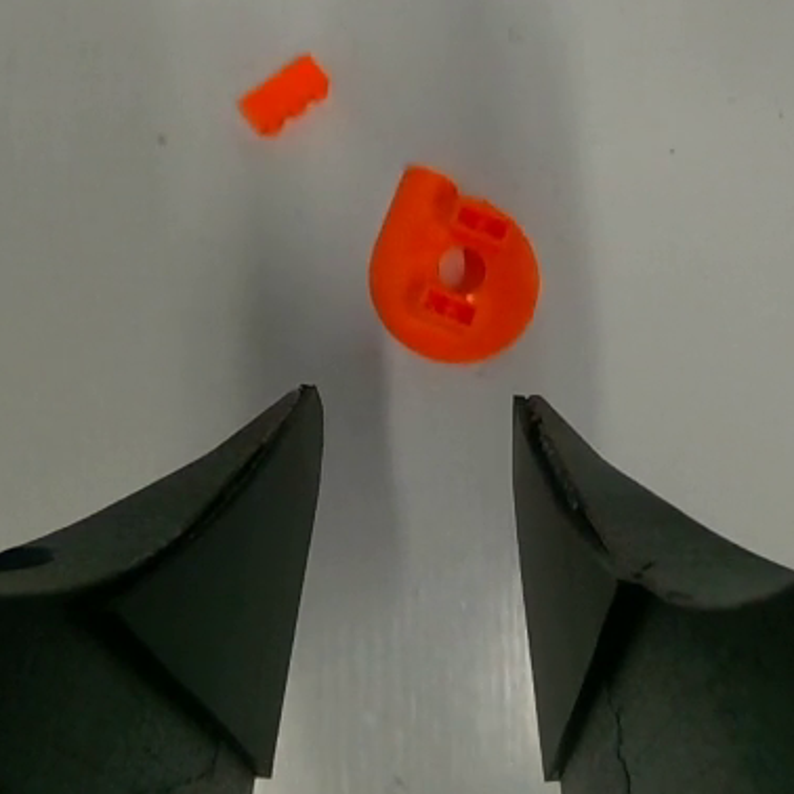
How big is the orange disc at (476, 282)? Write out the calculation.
Real span ~ 4.6 cm
Edge pixels: (377, 242), (533, 305)
Span in pixels = sqrt((533 - 377)**2 + (305 - 242)**2) = 168 px
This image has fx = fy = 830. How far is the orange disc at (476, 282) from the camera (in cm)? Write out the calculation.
Depth = focal length * real span / span in pixels = 830 * 4.6 / 168 = 22.7 cm
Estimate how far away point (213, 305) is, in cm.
21.8
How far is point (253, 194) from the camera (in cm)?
22.3
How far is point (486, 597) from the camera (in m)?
0.217
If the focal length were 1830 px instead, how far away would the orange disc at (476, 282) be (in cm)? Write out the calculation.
Depth = focal length * real span / span in pixels = 1830 * 4.6 / 168 = 50.1 cm
